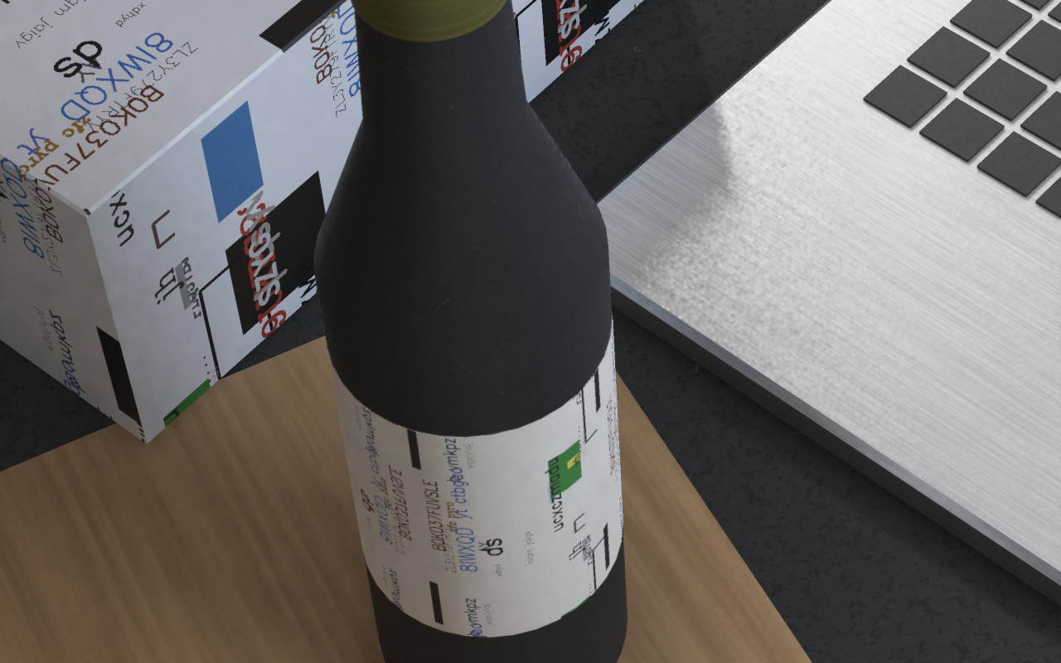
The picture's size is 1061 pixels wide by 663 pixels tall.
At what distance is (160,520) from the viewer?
2.360 ft

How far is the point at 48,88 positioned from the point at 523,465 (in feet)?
0.56

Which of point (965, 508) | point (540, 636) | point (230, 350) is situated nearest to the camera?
point (540, 636)

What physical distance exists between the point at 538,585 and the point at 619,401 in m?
0.11

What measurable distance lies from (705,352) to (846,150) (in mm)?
75

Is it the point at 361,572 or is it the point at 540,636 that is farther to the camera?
the point at 361,572

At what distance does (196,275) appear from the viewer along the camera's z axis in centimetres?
71.3

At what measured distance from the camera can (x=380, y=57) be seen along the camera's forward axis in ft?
1.73

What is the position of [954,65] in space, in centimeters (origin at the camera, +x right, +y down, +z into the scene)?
(11.5, -7.2, 78.4)

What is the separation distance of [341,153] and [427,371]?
17.6cm

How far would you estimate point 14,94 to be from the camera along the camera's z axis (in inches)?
27.14

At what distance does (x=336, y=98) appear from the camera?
2.369 feet

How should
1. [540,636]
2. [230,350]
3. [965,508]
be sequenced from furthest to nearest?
[230,350] > [965,508] > [540,636]

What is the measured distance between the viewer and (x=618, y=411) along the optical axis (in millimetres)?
733

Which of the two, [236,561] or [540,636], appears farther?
[236,561]

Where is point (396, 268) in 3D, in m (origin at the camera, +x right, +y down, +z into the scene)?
(-0.026, -0.012, 0.560)

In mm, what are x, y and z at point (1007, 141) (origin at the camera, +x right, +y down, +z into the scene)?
(126, -50, 765)

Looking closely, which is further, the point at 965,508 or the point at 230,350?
the point at 230,350

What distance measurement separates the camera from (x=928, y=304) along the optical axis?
2.407ft

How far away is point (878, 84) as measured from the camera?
78.1 cm

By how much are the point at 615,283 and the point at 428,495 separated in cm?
15.3

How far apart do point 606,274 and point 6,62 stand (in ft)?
0.62

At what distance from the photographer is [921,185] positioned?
2.490ft
